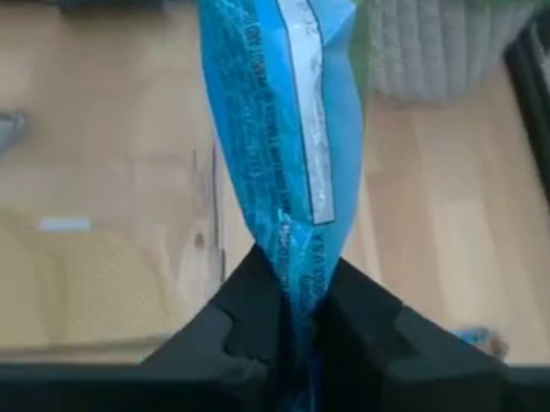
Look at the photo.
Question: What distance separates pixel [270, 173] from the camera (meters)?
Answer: 0.08

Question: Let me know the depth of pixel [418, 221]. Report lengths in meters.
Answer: 0.40

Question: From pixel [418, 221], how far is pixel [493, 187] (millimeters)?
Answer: 74

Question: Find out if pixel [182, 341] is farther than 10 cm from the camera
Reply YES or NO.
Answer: NO

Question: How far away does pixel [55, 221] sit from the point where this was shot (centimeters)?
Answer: 37

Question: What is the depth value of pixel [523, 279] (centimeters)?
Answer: 39

